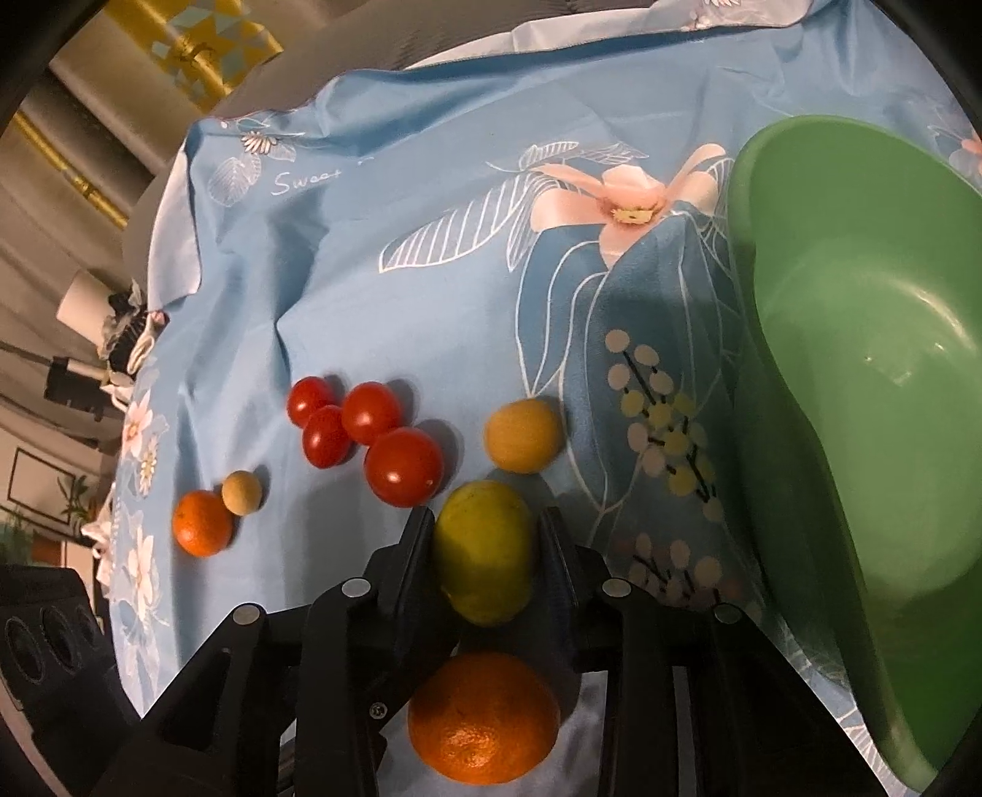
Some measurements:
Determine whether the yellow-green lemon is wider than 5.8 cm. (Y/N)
N.
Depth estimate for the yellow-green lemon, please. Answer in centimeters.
9.9 cm.
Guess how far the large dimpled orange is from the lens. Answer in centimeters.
7.4 cm.
